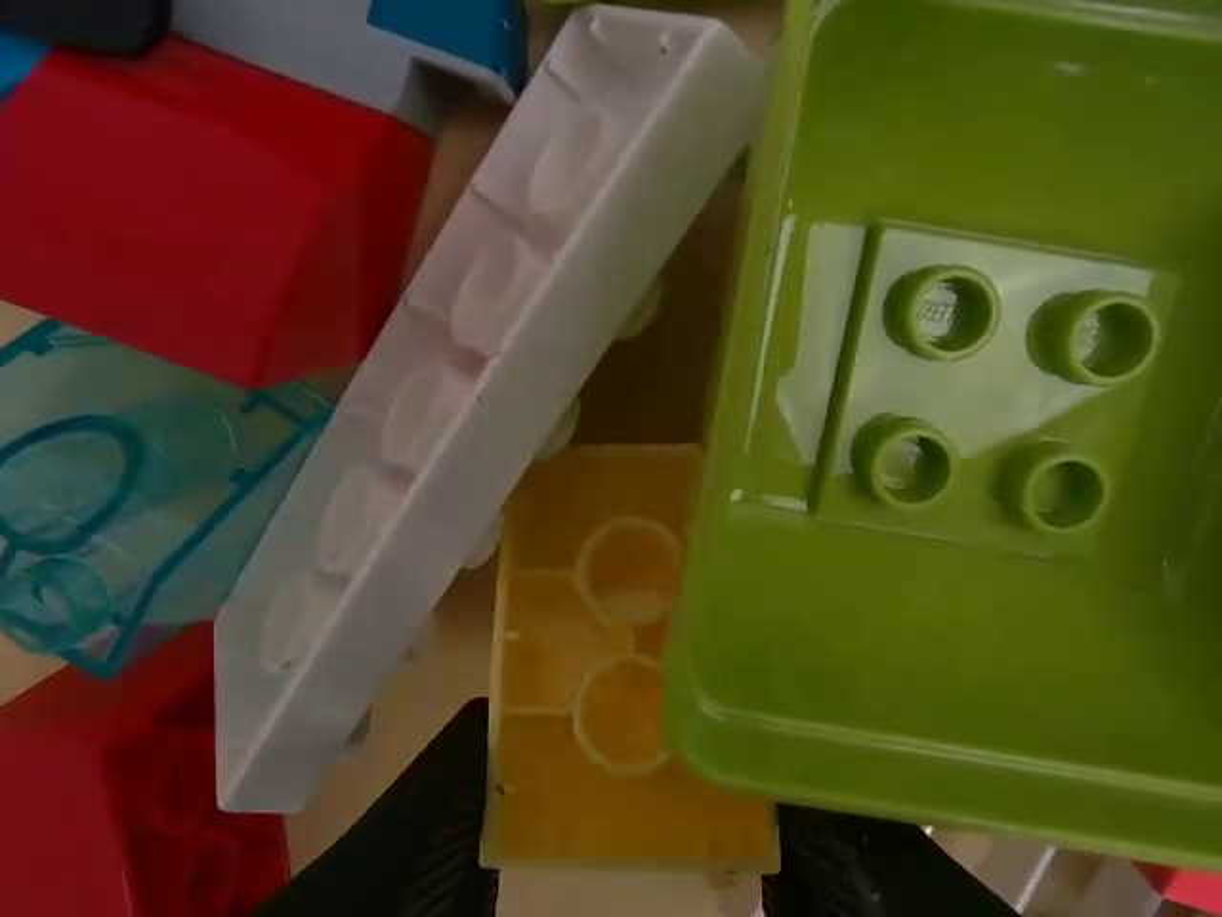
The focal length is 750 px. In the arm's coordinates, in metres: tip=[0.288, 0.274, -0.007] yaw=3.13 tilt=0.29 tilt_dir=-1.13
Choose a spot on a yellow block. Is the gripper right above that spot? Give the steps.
Yellow block: pixel (594, 822)
Where the gripper would land: (631, 736)
Gap right in the picture ≈ -0.002 m
Gap up in the picture ≈ -0.001 m
Picture right, in the arm's axes = (cos(yaw), sin(yaw)) = (cos(3.13), sin(3.13)) = (-1.000, 0.012)
Picture up, in the arm's axes = (-sin(yaw), cos(yaw)) = (-0.012, -1.000)
Move = gap right * picture right + gap up * picture up = -0.002 * (-1.000, 0.012) + (-0.001) * (-0.012, -1.000) = (0.002, 0.001) m
Target = tip + move = (0.288, 0.274) + (0.002, 0.001) = (0.290, 0.275) m
Distance to move = sqrt(0.002^2 + 0.001^2) = 0.002 m
Lined up (within 0.02 m)? 0.002 < 0.02, so yes
